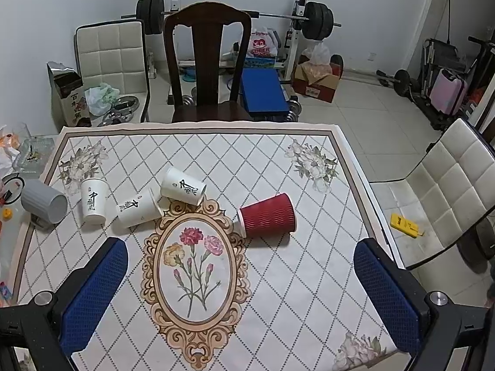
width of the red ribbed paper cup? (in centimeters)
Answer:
7.3 centimeters.
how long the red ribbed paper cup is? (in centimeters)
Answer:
11.2 centimeters.
